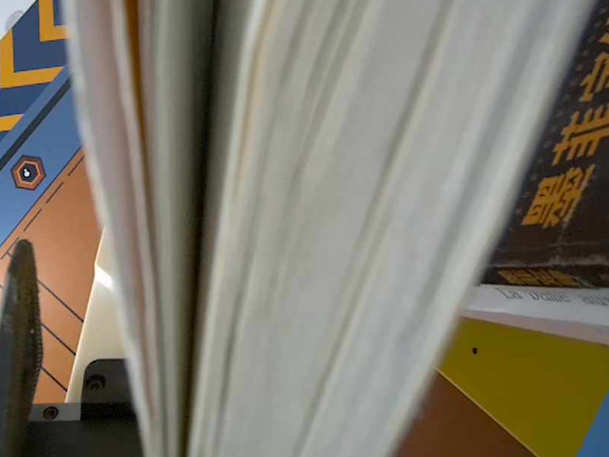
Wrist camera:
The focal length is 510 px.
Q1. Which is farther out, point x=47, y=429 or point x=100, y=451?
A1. point x=47, y=429

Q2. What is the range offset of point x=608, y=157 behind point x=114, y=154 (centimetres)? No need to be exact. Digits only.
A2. 14

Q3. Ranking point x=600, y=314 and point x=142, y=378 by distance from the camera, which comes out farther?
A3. point x=600, y=314

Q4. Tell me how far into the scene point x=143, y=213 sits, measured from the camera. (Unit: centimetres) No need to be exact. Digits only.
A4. 6

